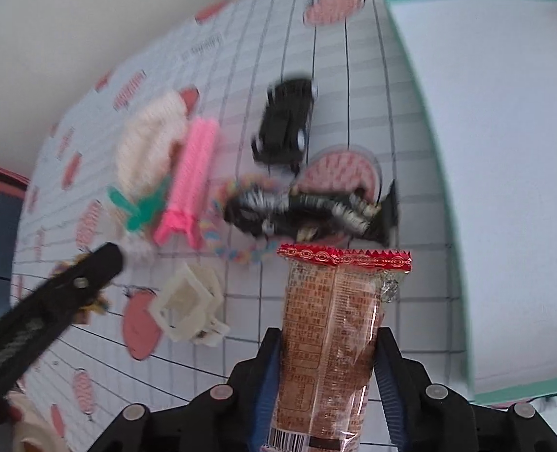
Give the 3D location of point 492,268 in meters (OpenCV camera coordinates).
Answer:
(0.105, 0.019, 0.120)

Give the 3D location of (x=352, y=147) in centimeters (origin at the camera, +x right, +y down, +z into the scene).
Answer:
(4.4, -4.9, 17.7)

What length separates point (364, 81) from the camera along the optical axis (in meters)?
0.187

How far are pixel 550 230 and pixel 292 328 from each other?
13.9cm

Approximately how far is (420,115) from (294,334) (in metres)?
0.147

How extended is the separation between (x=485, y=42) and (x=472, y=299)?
181mm

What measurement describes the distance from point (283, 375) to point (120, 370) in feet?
0.723

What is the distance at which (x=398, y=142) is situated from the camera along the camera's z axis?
0.164 m

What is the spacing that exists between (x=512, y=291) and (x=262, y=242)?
0.148m

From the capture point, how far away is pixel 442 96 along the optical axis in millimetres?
154

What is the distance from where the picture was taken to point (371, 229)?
14.8 cm

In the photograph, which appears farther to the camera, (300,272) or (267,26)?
(267,26)

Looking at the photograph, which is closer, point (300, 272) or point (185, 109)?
point (300, 272)

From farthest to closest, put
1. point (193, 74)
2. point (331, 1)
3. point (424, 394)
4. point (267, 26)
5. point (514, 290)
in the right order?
point (193, 74), point (267, 26), point (331, 1), point (514, 290), point (424, 394)

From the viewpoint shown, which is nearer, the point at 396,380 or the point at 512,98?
the point at 396,380

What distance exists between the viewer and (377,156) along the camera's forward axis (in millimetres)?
168

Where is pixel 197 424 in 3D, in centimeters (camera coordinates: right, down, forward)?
(-2.2, 4.8, 6.1)

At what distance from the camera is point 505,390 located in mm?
99

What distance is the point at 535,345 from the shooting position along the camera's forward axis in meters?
0.097

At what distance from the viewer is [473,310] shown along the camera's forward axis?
0.119m

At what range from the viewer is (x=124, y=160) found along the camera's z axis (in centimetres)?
22.6

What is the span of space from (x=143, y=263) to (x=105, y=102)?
0.349 m

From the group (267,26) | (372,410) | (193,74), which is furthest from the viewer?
(193,74)
